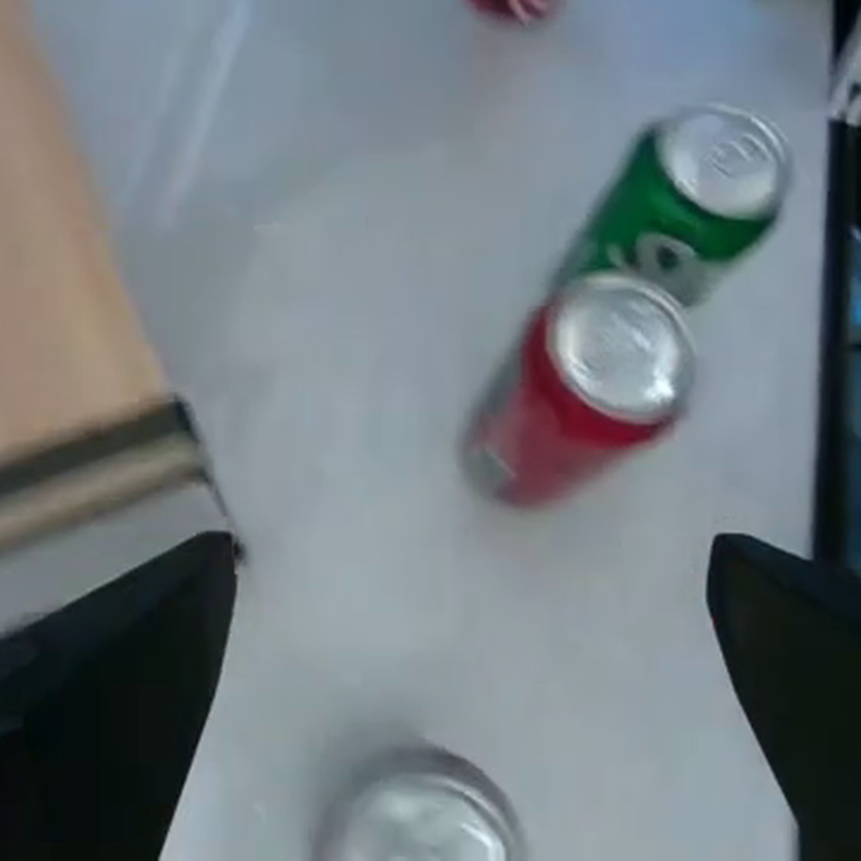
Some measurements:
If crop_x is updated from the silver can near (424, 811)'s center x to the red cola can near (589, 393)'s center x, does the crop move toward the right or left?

Right

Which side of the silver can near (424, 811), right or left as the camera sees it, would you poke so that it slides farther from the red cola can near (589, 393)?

Right

